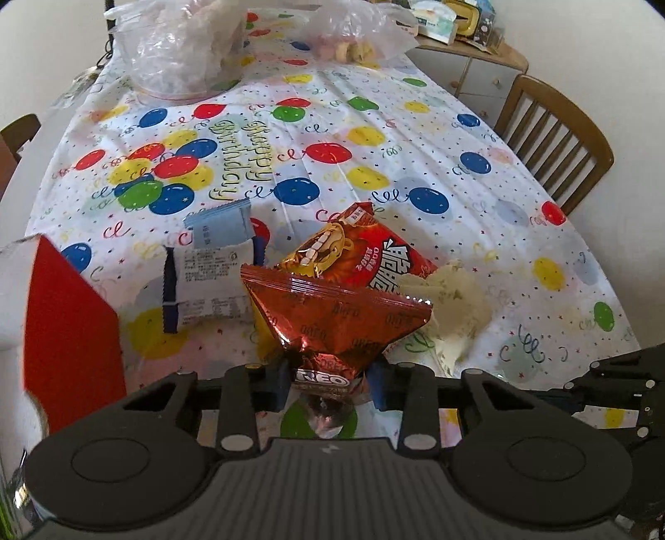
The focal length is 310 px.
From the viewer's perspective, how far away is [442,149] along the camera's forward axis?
37.0 cm

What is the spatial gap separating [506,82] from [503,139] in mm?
228

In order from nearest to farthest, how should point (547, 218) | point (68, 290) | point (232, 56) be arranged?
point (68, 290)
point (547, 218)
point (232, 56)

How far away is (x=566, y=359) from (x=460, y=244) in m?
0.159

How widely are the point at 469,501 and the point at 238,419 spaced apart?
5.5 cm

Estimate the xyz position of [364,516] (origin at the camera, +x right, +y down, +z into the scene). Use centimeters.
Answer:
(0.6, 4.1, 4.0)

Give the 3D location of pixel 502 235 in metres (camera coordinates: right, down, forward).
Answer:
(0.182, -0.038, 0.299)

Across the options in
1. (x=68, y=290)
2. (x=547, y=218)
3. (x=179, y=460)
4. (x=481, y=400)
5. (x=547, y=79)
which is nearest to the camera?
(x=179, y=460)

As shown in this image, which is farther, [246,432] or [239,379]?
[239,379]

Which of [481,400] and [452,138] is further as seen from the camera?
[452,138]

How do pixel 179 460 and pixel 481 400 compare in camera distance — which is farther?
pixel 481 400

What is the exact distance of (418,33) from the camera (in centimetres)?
68.1

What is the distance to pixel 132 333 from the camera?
200 mm

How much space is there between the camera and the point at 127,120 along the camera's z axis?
1.148ft

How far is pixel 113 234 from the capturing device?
0.246 metres

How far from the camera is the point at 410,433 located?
63 millimetres

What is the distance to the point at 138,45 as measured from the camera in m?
0.290

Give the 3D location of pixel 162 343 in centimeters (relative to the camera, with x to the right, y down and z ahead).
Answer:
(-12.5, 5.3, 20.1)

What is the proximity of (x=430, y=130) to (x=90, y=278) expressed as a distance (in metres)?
0.445

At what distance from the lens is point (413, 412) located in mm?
72

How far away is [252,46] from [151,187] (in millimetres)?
438

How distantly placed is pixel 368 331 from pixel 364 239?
132 mm

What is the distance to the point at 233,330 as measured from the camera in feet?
0.702
